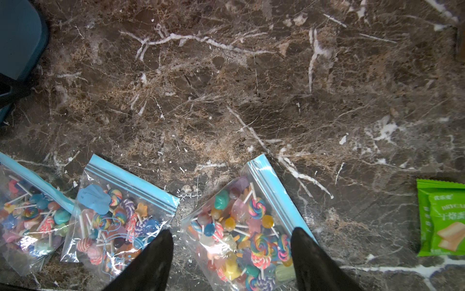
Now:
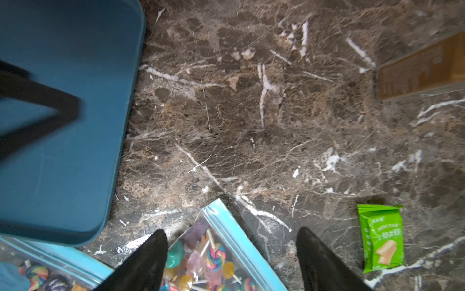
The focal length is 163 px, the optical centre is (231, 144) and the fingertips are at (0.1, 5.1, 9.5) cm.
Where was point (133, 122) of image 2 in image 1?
[194, 87]
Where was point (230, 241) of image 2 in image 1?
[271, 196]
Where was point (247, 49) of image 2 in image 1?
[300, 15]
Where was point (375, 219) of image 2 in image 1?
[439, 195]
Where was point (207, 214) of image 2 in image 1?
[252, 167]
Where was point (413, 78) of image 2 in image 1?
out of view
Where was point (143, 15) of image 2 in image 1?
out of view
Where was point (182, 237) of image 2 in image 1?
[228, 186]
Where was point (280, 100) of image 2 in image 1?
[331, 65]
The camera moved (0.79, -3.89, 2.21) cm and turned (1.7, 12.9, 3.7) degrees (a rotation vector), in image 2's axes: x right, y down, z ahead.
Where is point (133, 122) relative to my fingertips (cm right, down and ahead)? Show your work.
Match in image 1: (194, 87)
Lens distortion: small, but non-square pixels can throw off triangulation
Depth ≈ 18.8 cm
Right of the camera = (x − centre x) × depth / focal length = (133 − 231) × 18.8 / 163 = -11.3 cm
Down from the camera = (y − centre y) × depth / focal length = (122 − 144) × 18.8 / 163 = -2.5 cm
From the fingertips = (right, down, depth) − fingertips = (-11.3, -2.5, 18.8) − (0.1, 5.1, 9.5) = (-11.4, -7.6, 9.3) cm
Would closing now pinch that exact spot? no
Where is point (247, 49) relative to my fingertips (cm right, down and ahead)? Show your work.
Match in image 1: (300, 15)
Lens distortion: small, but non-square pixels can throw off triangulation
Depth ≈ 19.3 cm
Right of the camera ≈ 2.0 cm
Down from the camera ≈ -10.5 cm
From the fingertips = (right, down, depth) − fingertips = (2.0, -10.5, 19.3) − (0.1, 5.1, 9.5) = (1.9, -15.6, 9.8) cm
Would closing now pinch that exact spot? no
